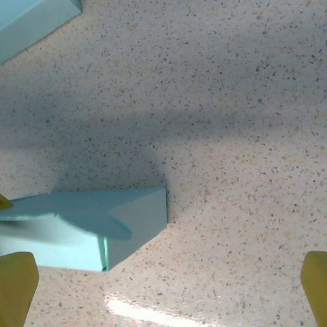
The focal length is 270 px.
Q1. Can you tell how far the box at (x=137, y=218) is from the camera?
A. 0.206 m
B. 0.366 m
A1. A

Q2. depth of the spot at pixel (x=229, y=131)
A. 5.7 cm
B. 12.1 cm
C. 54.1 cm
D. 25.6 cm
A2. D

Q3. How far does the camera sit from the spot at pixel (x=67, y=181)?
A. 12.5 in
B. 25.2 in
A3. A

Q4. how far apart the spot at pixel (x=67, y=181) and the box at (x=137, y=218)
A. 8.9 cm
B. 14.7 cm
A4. B

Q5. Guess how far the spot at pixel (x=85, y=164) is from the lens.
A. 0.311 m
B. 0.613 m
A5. A

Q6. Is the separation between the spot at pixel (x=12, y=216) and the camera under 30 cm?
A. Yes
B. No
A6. A

